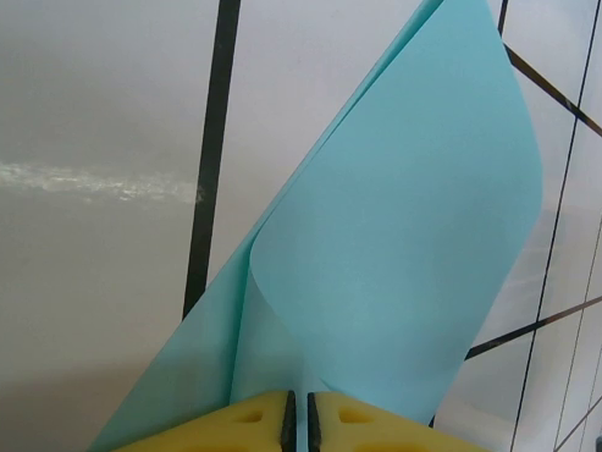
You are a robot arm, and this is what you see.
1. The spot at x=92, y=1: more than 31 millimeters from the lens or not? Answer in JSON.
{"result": true}
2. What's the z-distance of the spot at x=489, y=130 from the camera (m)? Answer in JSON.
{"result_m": 0.150}
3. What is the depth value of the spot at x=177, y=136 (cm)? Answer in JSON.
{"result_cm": 7.1}
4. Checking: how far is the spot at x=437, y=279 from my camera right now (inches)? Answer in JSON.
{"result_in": 5.6}
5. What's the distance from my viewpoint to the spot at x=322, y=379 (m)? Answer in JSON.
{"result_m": 0.108}
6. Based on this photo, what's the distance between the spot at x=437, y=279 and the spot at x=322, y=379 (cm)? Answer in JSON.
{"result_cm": 5.3}
